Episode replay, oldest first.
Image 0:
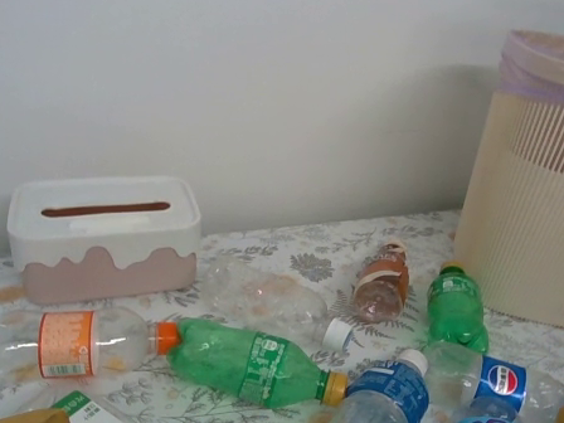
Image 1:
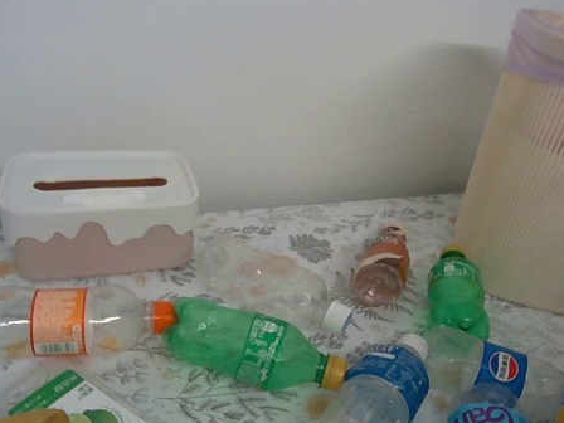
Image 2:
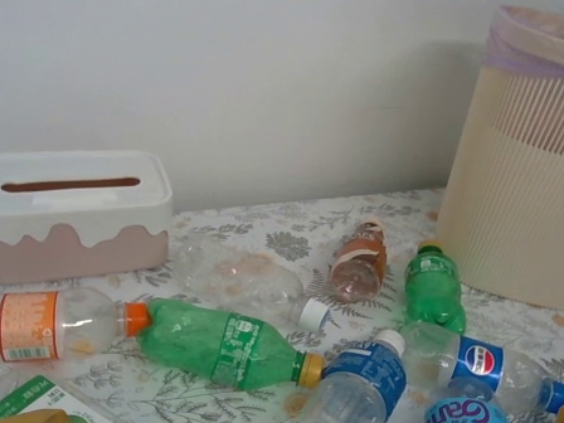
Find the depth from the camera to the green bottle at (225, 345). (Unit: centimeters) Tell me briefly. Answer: That's 40.8 centimeters.
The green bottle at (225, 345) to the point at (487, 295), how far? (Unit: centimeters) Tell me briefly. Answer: 36.7 centimeters or so.
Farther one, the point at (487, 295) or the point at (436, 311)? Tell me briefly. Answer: The point at (487, 295), by depth.
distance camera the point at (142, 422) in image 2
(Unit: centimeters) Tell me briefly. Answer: That's 39.4 centimeters.
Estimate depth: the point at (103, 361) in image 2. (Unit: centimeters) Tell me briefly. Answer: The depth is 44.0 centimeters.
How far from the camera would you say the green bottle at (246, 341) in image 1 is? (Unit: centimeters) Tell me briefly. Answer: Approximately 41.3 centimeters.
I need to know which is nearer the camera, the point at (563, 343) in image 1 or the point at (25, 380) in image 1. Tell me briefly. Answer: Going with the point at (25, 380) in image 1.
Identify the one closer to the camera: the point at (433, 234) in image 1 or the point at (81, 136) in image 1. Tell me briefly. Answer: the point at (81, 136) in image 1
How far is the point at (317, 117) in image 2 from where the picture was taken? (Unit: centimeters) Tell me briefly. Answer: Around 74.0 centimeters.
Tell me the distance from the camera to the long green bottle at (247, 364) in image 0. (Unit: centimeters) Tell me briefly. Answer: It's 42.1 centimeters away.
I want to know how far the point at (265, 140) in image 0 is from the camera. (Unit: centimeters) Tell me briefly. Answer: Approximately 70.9 centimeters.
